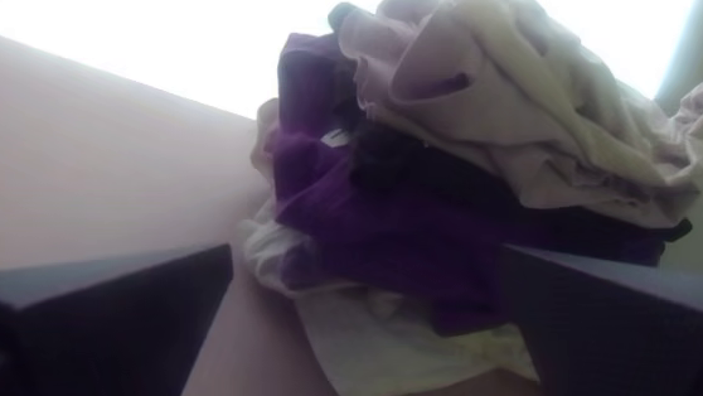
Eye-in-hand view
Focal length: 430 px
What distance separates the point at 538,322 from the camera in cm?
It's roughly 8.6 centimetres from the lens.
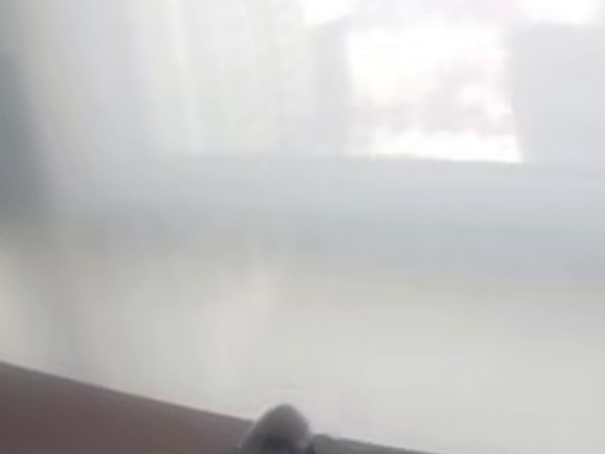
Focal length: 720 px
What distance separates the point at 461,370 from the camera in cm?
It's roughly 73.5 centimetres from the lens.
